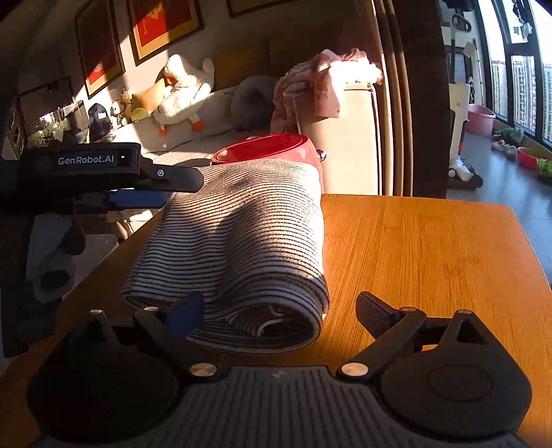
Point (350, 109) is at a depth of 24 inches.
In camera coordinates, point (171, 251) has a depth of 7 inches.
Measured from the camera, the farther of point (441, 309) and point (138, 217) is point (138, 217).
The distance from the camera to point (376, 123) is 25 inches.
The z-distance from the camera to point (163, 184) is 6 inches.
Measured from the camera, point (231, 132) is 53 inches away.
